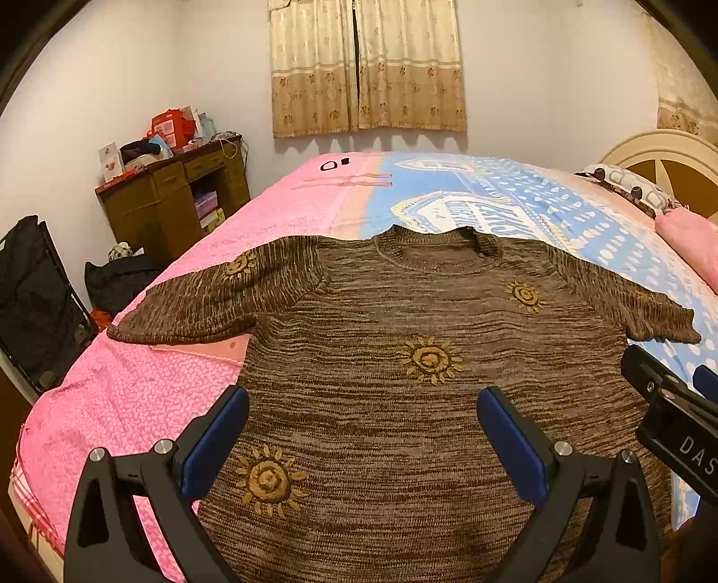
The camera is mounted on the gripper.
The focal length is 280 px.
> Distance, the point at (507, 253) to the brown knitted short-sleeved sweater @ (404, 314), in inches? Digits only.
7.4
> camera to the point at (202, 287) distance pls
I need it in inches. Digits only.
11.3
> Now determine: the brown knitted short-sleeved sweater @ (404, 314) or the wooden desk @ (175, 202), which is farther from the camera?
wooden desk
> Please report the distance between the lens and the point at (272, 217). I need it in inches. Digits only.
18.8
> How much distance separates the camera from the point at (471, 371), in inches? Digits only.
7.7
